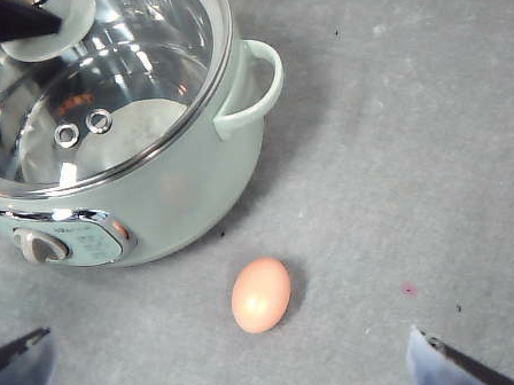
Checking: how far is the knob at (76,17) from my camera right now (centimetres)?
Maybe 34 centimetres.

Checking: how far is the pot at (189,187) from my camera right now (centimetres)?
Maybe 37 centimetres.

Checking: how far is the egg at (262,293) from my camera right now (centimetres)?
Maybe 38 centimetres.

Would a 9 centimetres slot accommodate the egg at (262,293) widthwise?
yes

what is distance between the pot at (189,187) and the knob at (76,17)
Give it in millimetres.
roughly 133 millimetres

